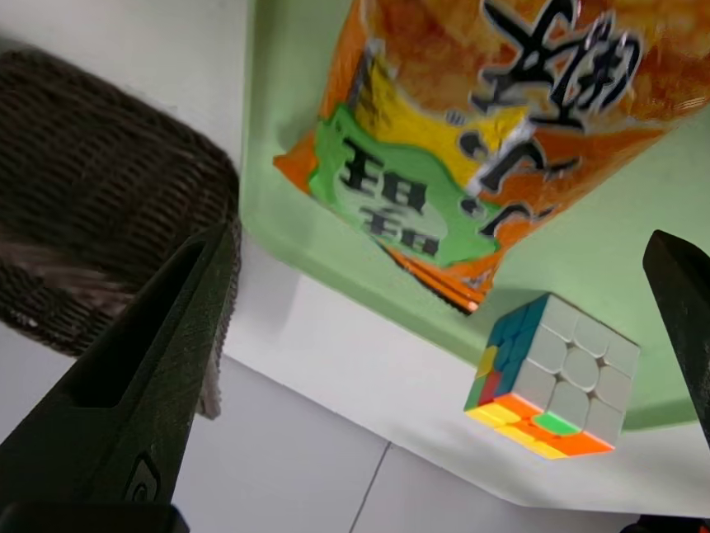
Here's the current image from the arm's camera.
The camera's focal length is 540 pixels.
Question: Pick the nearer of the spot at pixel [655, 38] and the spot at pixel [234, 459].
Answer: The spot at pixel [655, 38].

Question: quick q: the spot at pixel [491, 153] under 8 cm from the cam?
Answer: No.

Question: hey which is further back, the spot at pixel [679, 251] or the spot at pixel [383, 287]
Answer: The spot at pixel [383, 287].

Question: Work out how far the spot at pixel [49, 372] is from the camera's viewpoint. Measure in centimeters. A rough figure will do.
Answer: 64 cm.

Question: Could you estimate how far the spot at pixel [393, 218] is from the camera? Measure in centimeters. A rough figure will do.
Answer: 17 cm.

